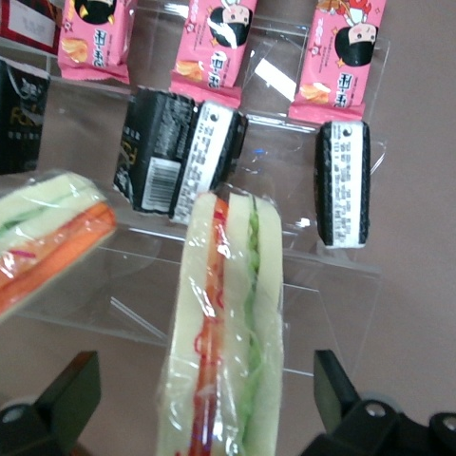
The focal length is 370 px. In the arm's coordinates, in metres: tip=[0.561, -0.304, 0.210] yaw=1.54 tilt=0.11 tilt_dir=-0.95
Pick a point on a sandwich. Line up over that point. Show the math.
Sandwich: pixel (224, 332)
Where the gripper would land: (210, 352)
Offset right in the image ≈ 0.005 m
Offset up in the image ≈ 0.004 m
Image right, in the arm's axes = (cos(yaw), sin(yaw)) = (cos(1.54), sin(1.54)) = (0.031, 1.000)
Image up, in the arm's axes = (-sin(yaw), cos(yaw)) = (-1.000, 0.031)
Move = offset right × image right + offset up × image up = 0.005 × (0.031, 1.000) + 0.004 × (-1.000, 0.031) = (-0.004, 0.005) m
Target = tip + move = (0.561, -0.304) + (-0.004, 0.005) = (0.557, -0.299) m
Length of the move = √((-0.004)² + 0.005²) = 0.006 m
Already lined up (within 0.02 m)? 0.006 < 0.02, so yes
